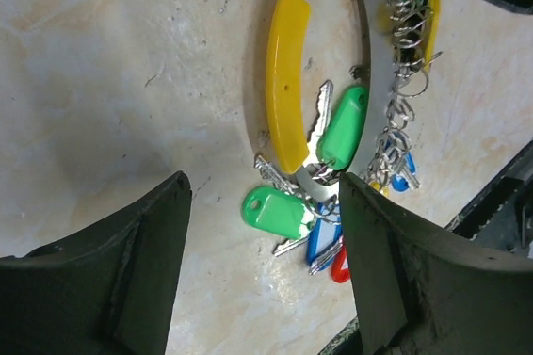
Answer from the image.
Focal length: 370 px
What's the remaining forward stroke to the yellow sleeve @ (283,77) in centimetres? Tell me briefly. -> Looks like 4.2 cm.
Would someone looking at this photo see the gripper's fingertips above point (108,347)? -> Yes.
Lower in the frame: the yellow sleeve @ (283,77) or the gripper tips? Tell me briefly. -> In the frame, the gripper tips appear lower than the yellow sleeve @ (283,77).
